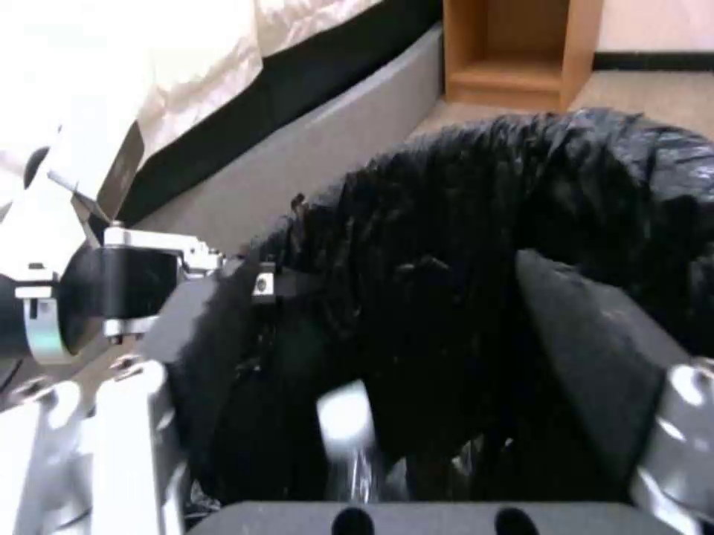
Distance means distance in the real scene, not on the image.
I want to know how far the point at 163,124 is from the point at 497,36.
about 1.235 metres
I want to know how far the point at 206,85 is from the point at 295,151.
about 0.261 metres
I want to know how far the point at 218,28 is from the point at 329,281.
about 0.601 metres
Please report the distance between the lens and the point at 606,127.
about 0.138 metres
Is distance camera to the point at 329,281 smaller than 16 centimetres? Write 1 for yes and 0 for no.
0
